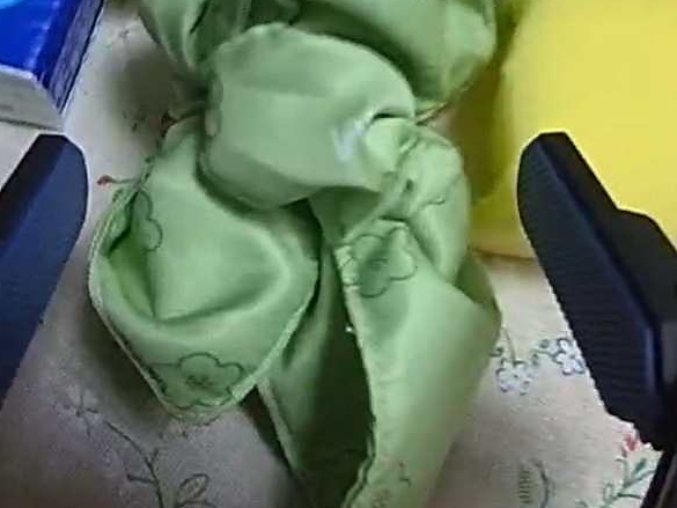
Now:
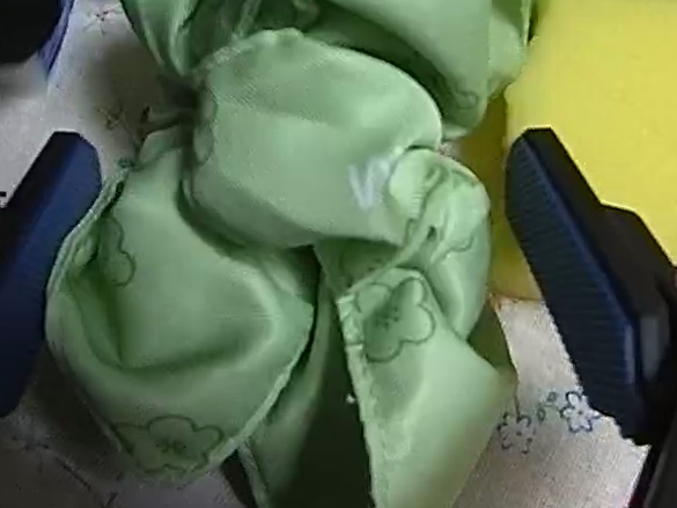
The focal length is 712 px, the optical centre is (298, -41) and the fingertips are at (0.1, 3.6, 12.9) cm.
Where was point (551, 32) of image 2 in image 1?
[524, 22]
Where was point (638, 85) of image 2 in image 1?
[600, 61]
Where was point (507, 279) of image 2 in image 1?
[497, 242]
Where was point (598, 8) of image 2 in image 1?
out of view
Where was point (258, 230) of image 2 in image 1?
[262, 189]
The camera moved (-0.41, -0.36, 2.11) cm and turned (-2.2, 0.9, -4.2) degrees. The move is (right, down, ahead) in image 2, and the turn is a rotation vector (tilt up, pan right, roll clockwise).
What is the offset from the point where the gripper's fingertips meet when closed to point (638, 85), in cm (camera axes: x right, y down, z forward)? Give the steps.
Same point in image 1: (600, 61)
Lens distortion: too large to triangulate
Depth ~ 12.4 cm
Right of the camera ~ 6.5 cm
Down from the camera ~ 2.4 cm
From the fingertips = (right, down, depth) - fingertips = (6.5, 2.4, 12.4) - (0.1, 3.6, 12.9) = (6.4, -1.2, -0.5) cm
If I closed now, would that point be between the fingertips? no
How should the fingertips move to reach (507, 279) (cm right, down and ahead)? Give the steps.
Same point in image 1: (497, 242)
Lens distortion: too large to triangulate
Depth ~ 11.7 cm
Right of the camera ~ 3.8 cm
Down from the camera ~ 5.9 cm
From the fingertips = (right, down, depth) - fingertips = (3.8, 5.9, 11.7) - (0.1, 3.6, 12.9) = (3.7, 2.3, -1.2) cm
If I closed now, would that point be between the fingertips? no
